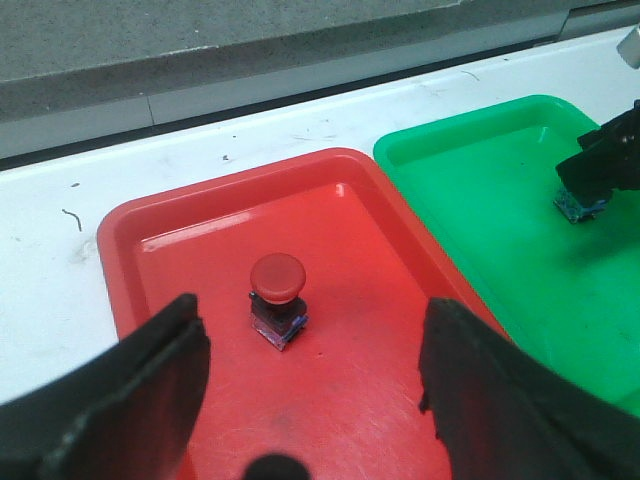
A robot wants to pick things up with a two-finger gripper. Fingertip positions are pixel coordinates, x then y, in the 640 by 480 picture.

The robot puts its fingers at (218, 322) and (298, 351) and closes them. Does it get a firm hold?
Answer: No

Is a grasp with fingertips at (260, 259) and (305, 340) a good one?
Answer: Yes

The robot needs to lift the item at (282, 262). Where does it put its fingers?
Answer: [[237, 299], [319, 296]]

